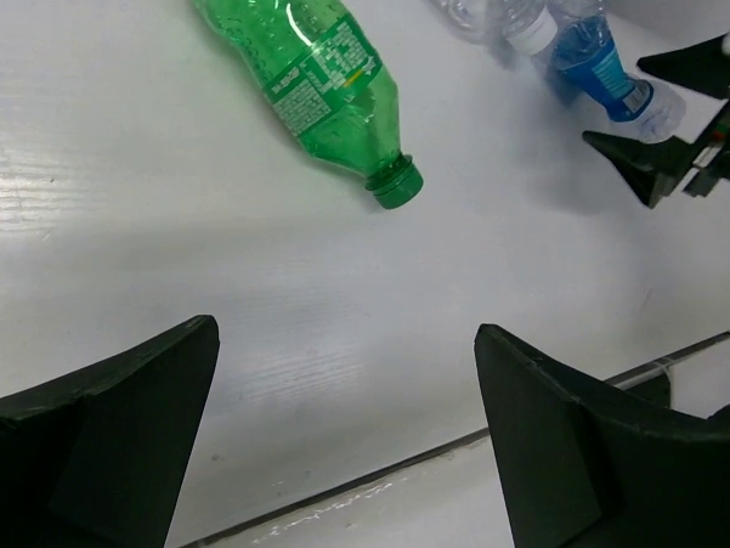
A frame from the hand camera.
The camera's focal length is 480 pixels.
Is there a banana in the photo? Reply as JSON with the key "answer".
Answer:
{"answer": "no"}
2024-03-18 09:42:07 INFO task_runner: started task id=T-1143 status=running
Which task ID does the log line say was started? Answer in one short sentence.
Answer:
The log line says task T-1143 was started.
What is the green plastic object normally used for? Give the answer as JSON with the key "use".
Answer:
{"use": "holding a drink"}
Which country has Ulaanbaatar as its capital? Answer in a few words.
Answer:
Mongolia
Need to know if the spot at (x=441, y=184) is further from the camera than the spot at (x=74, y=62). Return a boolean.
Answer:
True
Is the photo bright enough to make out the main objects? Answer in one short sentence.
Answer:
Yes, the lighting is good enough to make out the main objects clearly.
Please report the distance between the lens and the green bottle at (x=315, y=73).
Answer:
22.1 cm.
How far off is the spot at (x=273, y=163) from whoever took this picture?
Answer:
27.1 cm.
